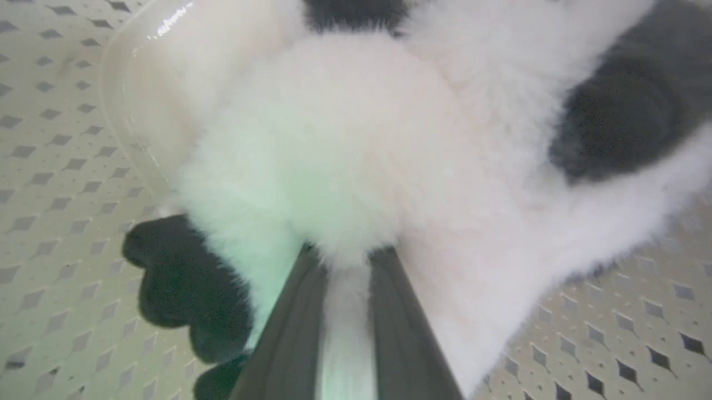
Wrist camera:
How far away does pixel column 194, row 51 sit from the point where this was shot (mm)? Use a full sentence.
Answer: The depth of pixel column 194, row 51 is 138 mm.
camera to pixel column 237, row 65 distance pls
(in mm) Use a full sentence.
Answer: The distance from the camera to pixel column 237, row 65 is 141 mm.
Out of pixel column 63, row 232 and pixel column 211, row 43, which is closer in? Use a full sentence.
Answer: Comparing pixel column 63, row 232 and pixel column 211, row 43, the smaller distance from the camera belongs to pixel column 63, row 232.
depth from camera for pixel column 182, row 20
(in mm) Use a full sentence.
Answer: From the look of it, pixel column 182, row 20 is 132 mm from the camera.
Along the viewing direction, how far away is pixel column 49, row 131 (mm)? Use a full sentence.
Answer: The distance from the camera to pixel column 49, row 131 comes out to 111 mm.
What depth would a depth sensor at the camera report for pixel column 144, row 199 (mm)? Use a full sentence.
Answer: From where the picture was taken, pixel column 144, row 199 is about 149 mm away.
